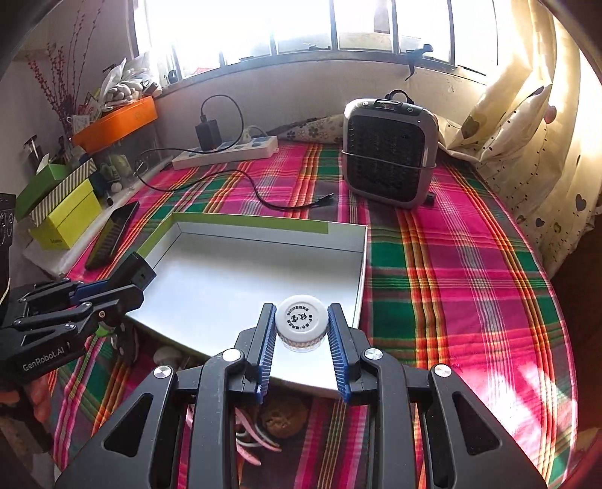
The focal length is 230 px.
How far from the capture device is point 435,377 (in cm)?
5.9

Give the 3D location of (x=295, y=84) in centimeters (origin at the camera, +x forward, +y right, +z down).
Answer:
(42.8, -0.8, -38.3)

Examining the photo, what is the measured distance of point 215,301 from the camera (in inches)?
8.13

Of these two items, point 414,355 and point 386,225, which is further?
point 386,225

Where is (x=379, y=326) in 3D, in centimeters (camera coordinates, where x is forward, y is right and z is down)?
(17.4, 6.5, 6.0)

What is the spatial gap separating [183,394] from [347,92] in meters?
0.561

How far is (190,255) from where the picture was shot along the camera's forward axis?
0.834ft

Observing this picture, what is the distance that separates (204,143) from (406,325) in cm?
51.3

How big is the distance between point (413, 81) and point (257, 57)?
365 millimetres

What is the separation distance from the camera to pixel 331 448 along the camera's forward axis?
11.2 cm

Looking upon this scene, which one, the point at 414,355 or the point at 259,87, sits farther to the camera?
the point at 259,87

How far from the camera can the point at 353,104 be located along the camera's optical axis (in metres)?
0.230

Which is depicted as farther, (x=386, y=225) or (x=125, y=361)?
(x=386, y=225)

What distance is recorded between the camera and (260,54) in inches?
15.60

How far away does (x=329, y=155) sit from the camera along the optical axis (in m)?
0.420

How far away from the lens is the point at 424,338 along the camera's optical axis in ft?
0.523

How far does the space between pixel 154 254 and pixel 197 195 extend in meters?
0.155

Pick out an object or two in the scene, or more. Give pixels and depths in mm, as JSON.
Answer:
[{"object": "white printed cap", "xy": [301, 320], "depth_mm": 107}]
